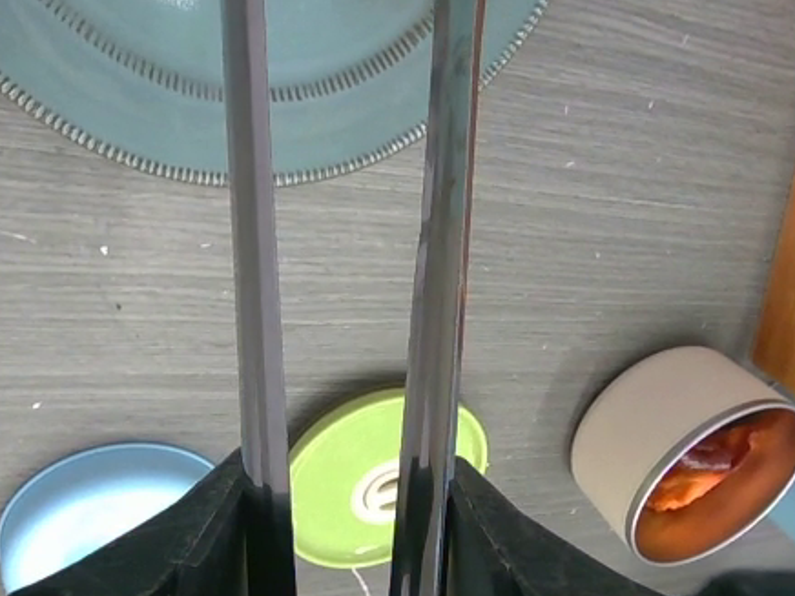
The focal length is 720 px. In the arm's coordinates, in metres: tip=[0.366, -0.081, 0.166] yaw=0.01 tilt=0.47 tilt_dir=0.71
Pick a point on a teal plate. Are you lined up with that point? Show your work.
Teal plate: at (97, 33)
Spot straight below the gripper: (205, 219)
Offset right in the image ~ -0.028 m
Offset up in the image ~ 0.066 m
Image right, in the arm's axes = (cos(yaw), sin(yaw)) = (cos(0.01), sin(0.01)) = (1.000, 0.010)
Image up, in the arm's axes = (-sin(yaw), cos(yaw)) = (-0.010, 1.000)
Move = offset right * image right + offset up * image up = -0.028 * (1.000, 0.010) + 0.066 * (-0.010, 1.000) = (-0.029, 0.066) m
Target = tip + move = (0.366, -0.081) + (-0.029, 0.066) = (0.337, -0.015) m
Distance to move = sqrt((-0.029)**2 + 0.066**2) = 0.072 m
Lined up (within 0.02 m)? 0.072 >= 0.02, so no
